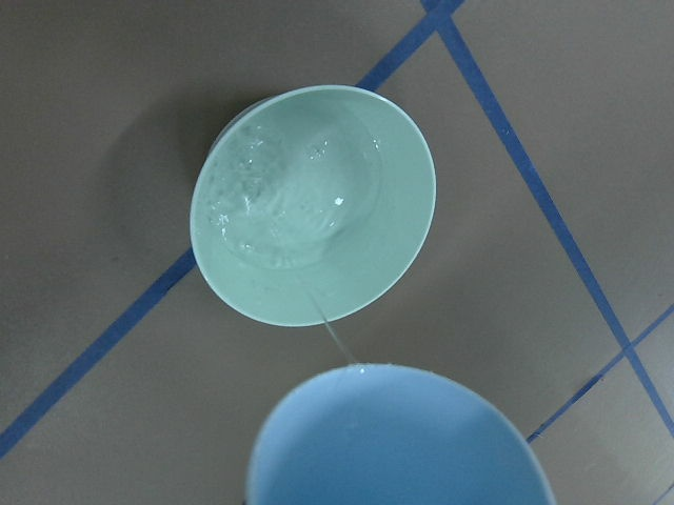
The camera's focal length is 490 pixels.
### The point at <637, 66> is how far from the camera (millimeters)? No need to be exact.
315 millimeters.

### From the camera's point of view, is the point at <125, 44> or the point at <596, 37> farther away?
The point at <596, 37>.

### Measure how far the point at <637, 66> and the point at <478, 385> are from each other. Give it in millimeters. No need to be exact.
260 millimeters.

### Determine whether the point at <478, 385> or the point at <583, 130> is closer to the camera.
The point at <583, 130>.

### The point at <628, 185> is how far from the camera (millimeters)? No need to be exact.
362 millimeters.

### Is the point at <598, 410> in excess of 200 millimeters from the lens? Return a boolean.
True

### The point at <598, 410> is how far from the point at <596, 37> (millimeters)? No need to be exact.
379 millimeters.

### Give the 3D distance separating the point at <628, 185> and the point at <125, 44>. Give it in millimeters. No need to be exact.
347 millimeters.

